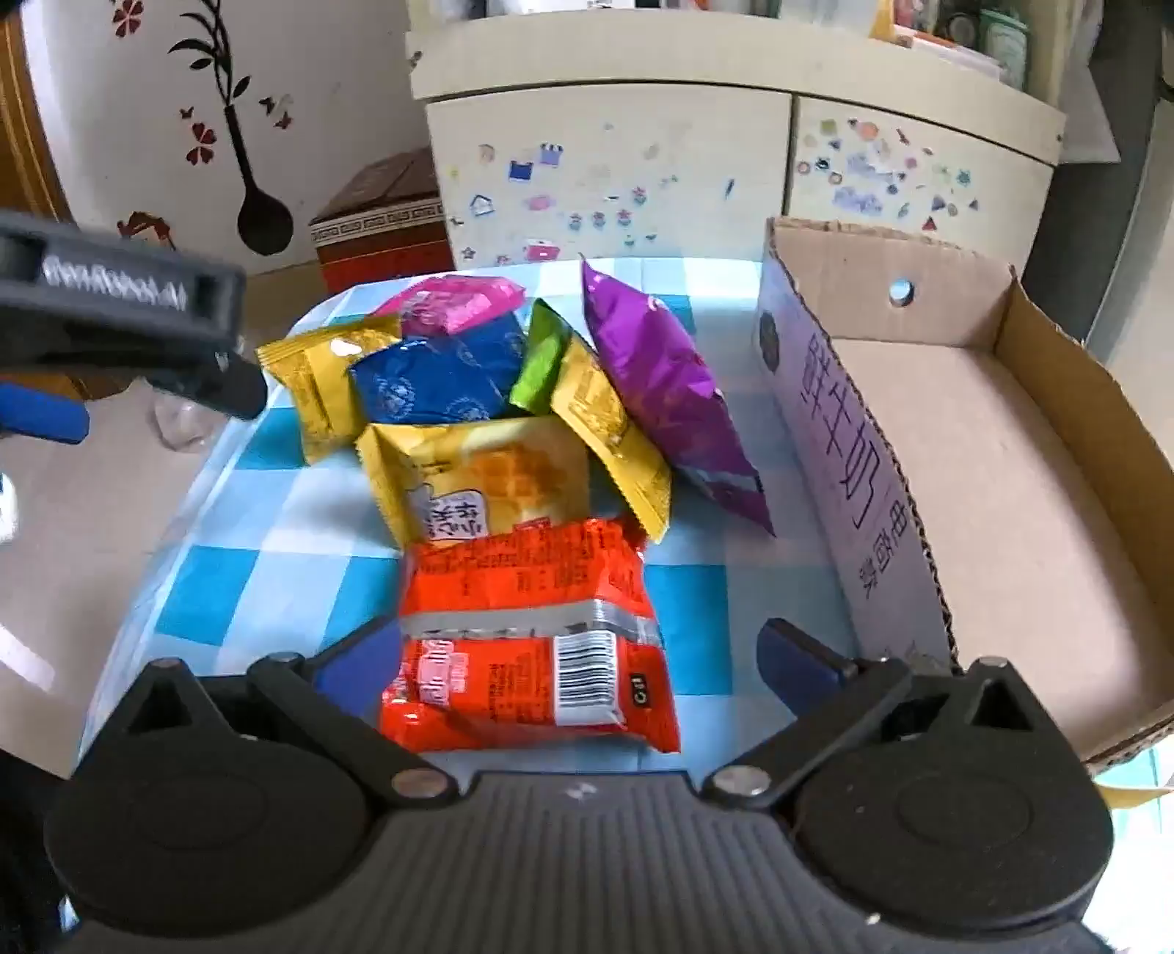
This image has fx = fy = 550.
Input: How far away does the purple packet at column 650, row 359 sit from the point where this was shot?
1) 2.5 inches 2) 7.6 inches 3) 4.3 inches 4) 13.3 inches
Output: 2) 7.6 inches
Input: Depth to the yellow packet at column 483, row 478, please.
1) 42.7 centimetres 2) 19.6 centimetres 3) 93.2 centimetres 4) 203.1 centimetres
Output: 2) 19.6 centimetres
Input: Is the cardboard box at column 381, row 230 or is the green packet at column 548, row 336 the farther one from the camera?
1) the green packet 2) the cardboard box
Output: 2) the cardboard box
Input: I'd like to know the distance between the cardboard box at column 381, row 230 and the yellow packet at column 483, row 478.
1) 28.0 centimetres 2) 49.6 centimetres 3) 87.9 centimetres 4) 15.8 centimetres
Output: 2) 49.6 centimetres
